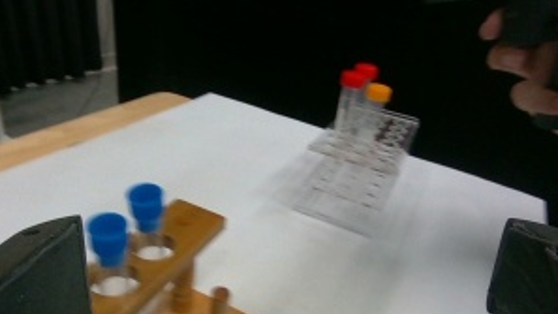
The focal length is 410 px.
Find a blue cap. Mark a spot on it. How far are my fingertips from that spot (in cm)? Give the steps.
Where the fingertips would meet: pixel (284, 244), depth ≈ 11.4 cm
Blue cap: pixel (108, 224), depth ≈ 16.4 cm
Ahead = object depth - fingertip depth = 16.4 - 11.4 = 5.0 cm
Right of the fingertips ≈ -6.7 cm
Down from the fingertips ≈ -0.4 cm
Total distance = √(ahead² + right² + down²) = √(5.0² + (-6.7)² + (-0.4)²) = 8.4 cm
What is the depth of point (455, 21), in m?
0.799
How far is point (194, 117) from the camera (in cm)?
58.5
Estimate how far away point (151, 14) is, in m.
1.393
